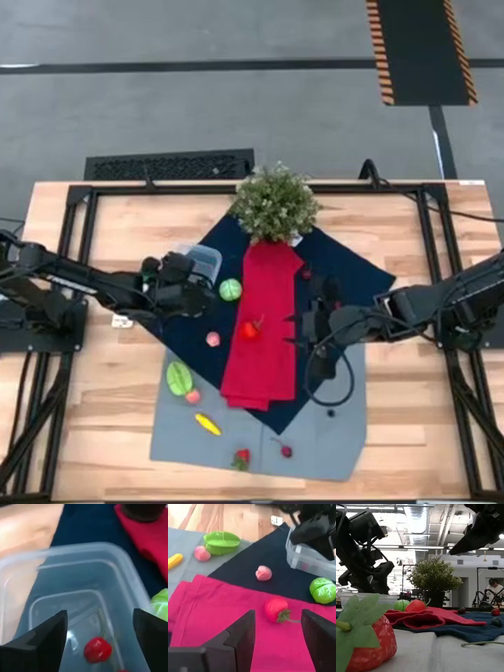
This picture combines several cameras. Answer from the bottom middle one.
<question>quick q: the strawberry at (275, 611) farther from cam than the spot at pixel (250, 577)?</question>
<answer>no</answer>
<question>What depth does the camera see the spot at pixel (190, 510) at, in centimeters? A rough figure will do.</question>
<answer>Approximately 41 cm.</answer>
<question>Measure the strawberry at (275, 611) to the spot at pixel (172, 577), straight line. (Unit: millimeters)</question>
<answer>Just about 195 mm.</answer>
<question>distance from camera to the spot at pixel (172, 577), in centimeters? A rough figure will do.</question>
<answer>It's roughly 28 cm from the lens.</answer>
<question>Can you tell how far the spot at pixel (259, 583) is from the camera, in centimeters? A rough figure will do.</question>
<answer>Depth: 29 cm.</answer>
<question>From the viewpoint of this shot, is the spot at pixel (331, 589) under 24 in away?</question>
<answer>yes</answer>
